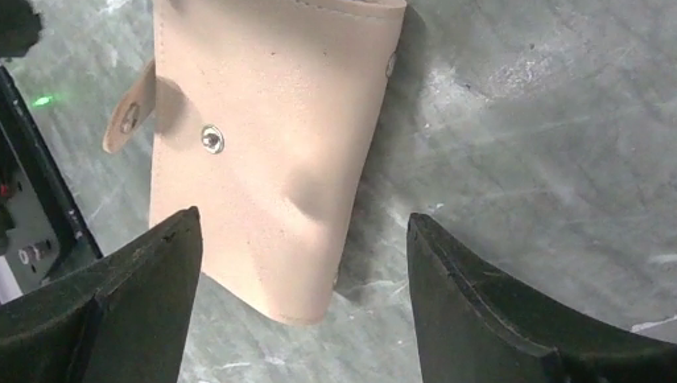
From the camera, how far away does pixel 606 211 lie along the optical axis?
135 millimetres

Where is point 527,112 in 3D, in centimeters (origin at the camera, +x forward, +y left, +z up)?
(13.9, -4.6, 1.9)

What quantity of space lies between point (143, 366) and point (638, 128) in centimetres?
11.1

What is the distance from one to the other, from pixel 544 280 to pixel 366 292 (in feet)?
0.204

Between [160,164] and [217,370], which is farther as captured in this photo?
[217,370]

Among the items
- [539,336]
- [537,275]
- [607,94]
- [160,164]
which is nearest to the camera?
[539,336]

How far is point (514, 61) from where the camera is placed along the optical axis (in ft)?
0.450

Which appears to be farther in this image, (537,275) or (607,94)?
(537,275)

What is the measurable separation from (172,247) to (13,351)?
58 mm

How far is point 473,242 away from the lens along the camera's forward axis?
16.0 cm

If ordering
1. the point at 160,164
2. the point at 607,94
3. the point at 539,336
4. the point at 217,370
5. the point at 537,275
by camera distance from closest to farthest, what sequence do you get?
the point at 539,336
the point at 607,94
the point at 537,275
the point at 160,164
the point at 217,370

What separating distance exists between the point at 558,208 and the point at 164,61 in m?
0.119

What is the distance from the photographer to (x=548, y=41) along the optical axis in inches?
5.16

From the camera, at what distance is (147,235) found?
4.81 inches

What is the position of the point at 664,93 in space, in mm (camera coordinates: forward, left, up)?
(120, -68, 21)

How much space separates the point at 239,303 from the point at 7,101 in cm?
21.0

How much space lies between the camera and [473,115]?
0.488 ft

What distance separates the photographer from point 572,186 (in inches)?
5.44

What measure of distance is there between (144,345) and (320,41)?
0.267 feet

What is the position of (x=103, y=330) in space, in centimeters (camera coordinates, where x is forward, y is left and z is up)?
(8.3, 3.4, -2.0)

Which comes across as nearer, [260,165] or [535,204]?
[535,204]

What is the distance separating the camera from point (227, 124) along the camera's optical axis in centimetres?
16.8

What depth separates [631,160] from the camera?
128 millimetres
